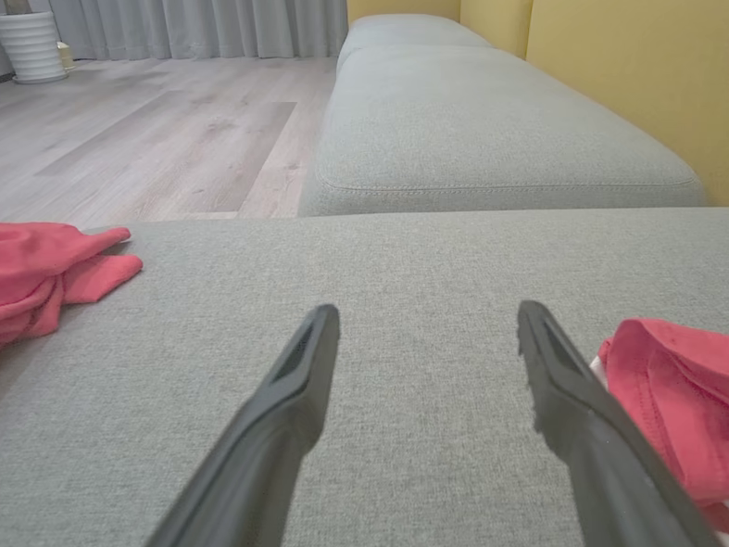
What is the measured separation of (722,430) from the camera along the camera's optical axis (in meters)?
0.145

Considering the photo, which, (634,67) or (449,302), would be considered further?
(634,67)

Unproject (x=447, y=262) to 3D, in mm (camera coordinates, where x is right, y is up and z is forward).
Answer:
(60, 8, 323)

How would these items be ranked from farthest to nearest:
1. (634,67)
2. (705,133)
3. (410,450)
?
(634,67) > (705,133) > (410,450)

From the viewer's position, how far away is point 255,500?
6.5 centimetres

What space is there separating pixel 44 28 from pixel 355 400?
351.9 cm

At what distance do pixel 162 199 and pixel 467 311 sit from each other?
51.14 inches

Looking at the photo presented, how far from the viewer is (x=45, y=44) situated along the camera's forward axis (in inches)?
111.91

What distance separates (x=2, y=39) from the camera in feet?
9.147

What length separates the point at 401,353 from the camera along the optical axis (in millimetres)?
246

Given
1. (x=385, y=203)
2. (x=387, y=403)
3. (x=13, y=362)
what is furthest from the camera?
(x=385, y=203)

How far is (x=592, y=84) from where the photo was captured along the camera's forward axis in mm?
968

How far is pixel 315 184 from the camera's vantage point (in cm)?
61.0

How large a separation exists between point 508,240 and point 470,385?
16.4 cm

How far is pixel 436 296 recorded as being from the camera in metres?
0.287

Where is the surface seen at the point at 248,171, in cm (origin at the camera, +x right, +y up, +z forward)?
(-37.6, 33.8, 155.5)

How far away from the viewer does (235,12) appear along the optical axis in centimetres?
338.4

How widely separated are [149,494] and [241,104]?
92.67 inches

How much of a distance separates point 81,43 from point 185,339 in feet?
13.629

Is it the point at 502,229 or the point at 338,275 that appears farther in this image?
the point at 502,229

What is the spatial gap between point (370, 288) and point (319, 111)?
204.5 centimetres

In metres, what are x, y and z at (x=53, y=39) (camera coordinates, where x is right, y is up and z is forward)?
(-1.857, 1.404, 2.893)

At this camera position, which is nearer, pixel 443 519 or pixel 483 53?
pixel 443 519
